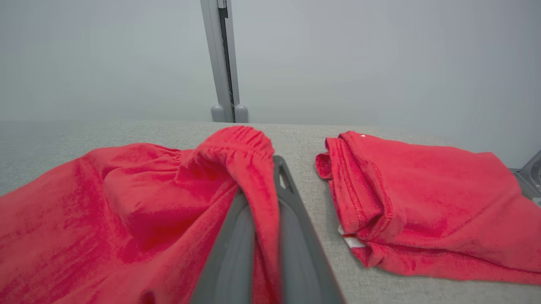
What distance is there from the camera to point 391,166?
20.6 cm

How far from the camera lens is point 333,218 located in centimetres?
19.5

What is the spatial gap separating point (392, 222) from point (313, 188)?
0.288 ft

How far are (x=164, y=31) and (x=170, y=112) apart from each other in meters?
0.231

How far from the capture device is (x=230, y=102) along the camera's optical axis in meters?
0.613

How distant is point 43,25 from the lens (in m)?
0.485

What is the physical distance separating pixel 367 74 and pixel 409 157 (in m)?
0.375

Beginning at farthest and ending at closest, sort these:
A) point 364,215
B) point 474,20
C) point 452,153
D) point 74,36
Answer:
1. point 74,36
2. point 474,20
3. point 452,153
4. point 364,215

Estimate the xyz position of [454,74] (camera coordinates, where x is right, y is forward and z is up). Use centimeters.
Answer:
(46.8, 50.5, 19.0)

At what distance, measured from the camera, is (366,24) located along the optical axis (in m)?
0.452

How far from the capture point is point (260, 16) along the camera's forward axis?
45.8cm

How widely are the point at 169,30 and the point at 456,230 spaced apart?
2.004 ft

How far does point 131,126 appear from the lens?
0.331 meters

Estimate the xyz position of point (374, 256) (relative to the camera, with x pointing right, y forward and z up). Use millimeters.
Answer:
(77, 150, -78)

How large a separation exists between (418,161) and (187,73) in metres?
0.549

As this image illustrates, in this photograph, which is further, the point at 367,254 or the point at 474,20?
the point at 474,20

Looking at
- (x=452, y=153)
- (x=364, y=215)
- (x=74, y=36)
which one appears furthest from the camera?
(x=74, y=36)

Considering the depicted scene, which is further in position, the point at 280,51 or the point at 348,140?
the point at 280,51

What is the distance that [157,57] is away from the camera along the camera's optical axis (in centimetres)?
52.6

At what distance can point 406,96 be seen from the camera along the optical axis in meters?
0.555

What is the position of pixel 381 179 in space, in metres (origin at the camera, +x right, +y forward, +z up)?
(0.096, 0.175, -0.025)

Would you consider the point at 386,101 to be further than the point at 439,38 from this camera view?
Yes

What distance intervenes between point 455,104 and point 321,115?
1.210ft
